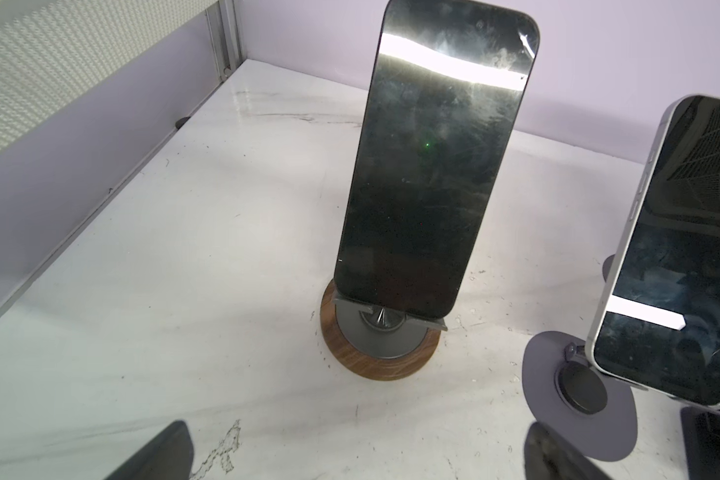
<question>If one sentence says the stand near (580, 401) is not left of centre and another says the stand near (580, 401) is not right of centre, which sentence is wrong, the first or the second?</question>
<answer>The second</answer>
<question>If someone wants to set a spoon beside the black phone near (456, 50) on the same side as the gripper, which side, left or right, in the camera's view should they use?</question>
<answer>Left</answer>
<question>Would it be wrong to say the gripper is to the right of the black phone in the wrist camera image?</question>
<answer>Yes</answer>
